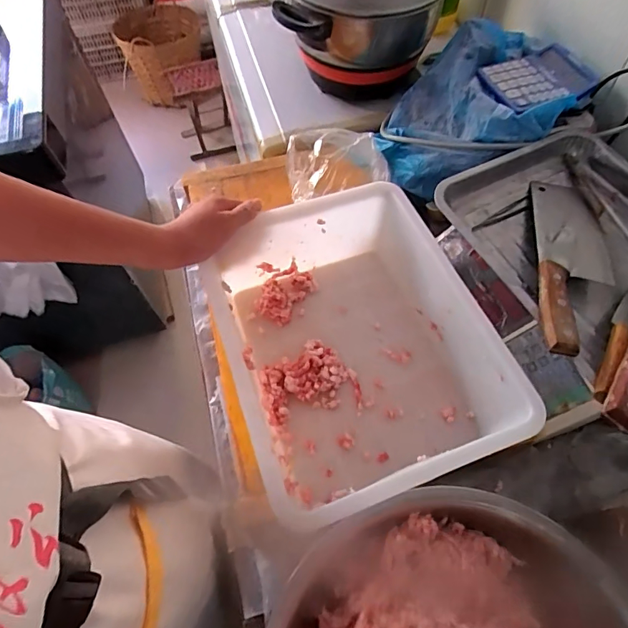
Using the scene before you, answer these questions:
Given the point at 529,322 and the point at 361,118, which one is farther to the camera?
the point at 361,118

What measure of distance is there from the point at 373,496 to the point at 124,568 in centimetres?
21.1

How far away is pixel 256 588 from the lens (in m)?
0.506

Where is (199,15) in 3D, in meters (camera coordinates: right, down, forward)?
(-0.550, -1.438, 2.154)

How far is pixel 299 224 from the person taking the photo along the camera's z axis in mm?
603

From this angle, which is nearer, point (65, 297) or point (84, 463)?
point (84, 463)

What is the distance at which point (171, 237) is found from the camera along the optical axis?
19.62 inches

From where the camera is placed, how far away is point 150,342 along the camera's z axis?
158.0 centimetres

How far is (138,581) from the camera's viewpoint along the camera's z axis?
35.5 centimetres

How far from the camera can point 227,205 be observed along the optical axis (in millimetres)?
551

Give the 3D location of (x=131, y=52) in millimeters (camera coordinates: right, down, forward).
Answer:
(-823, -1187, 2040)

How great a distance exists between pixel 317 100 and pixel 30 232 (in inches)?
39.74

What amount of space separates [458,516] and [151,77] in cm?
230.9

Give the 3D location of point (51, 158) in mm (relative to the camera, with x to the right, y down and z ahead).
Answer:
(-533, -316, 922)

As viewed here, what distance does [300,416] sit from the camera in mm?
549

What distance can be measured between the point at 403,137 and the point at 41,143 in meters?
0.707

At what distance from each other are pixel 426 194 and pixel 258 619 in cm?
63.6

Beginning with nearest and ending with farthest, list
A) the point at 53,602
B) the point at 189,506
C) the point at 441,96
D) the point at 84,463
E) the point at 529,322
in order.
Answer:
the point at 53,602, the point at 84,463, the point at 189,506, the point at 529,322, the point at 441,96

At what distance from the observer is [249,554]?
0.519 m

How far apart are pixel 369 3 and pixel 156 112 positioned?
1.925 metres

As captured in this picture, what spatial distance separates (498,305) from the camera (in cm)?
62.1

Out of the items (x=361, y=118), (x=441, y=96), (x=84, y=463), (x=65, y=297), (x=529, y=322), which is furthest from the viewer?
(x=65, y=297)

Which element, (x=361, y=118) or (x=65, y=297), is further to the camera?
(x=65, y=297)
